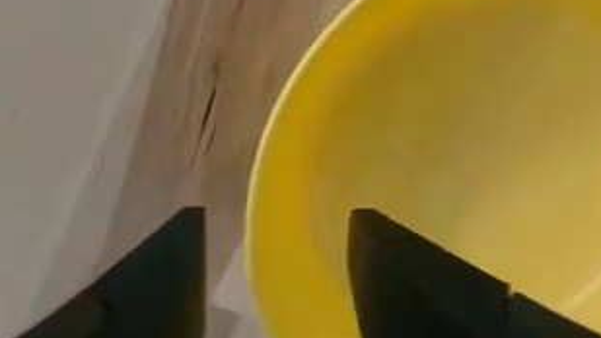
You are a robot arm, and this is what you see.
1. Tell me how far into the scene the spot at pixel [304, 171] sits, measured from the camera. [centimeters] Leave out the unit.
15.6
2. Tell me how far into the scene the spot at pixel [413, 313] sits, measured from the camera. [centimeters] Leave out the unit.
8.1
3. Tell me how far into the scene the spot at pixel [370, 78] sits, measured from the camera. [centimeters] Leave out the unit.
15.9
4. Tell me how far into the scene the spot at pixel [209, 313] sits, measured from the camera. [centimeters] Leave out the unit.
17.4
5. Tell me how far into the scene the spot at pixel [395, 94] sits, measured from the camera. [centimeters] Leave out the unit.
16.3
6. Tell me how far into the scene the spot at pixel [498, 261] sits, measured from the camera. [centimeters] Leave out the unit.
17.9
